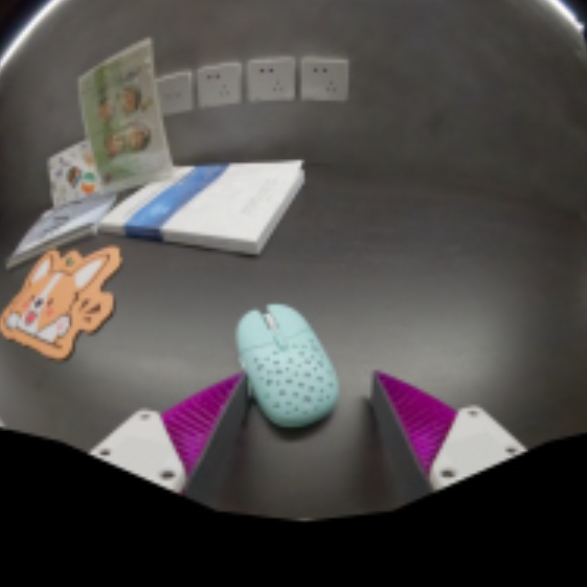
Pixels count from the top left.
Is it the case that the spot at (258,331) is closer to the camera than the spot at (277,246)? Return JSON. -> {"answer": true}
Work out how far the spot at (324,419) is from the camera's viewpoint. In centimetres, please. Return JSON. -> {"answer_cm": 18.1}
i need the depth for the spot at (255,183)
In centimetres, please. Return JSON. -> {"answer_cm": 40.5}
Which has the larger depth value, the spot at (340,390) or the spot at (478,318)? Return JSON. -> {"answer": "spot at (478,318)"}
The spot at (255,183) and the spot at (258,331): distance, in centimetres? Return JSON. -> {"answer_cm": 29.6}
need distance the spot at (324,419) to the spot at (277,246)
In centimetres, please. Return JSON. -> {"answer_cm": 21.2}
